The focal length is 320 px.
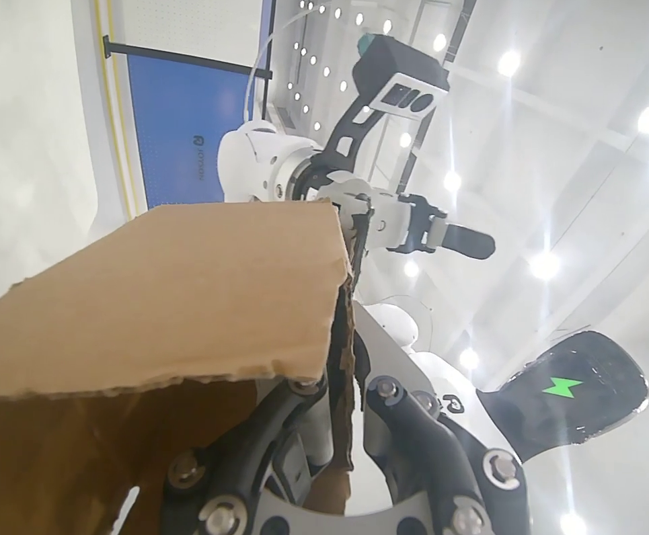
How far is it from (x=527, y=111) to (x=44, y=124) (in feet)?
16.040

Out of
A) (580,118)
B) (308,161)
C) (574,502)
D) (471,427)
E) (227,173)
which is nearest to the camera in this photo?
(308,161)

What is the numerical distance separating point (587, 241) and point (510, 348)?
64.12 inches

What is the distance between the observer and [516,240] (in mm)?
4106

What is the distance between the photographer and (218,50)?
2.550 metres

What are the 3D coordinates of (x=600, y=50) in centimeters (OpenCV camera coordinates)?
(283.2, -226.6, 316.0)

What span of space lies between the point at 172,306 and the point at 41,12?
1.603 feet

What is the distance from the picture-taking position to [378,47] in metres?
0.215

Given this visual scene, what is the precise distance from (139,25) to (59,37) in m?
2.569

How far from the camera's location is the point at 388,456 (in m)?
0.082

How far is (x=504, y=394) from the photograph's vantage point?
54.1 centimetres

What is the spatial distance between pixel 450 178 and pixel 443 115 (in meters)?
0.986

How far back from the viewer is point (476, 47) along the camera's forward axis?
14.774 ft

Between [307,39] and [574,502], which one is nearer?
[574,502]

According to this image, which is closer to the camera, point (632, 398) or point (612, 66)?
point (632, 398)

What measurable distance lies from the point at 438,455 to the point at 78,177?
2.058 ft

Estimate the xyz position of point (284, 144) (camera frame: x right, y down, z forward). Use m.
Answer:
(-0.037, -0.115, 0.319)

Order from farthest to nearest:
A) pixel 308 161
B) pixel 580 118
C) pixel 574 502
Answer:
pixel 580 118 > pixel 574 502 > pixel 308 161

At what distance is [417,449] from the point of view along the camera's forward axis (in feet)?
0.231

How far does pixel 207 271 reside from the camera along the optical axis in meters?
0.103

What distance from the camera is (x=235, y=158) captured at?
1.091 ft

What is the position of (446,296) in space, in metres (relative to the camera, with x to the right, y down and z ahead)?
(1.960, 0.453, 5.046)
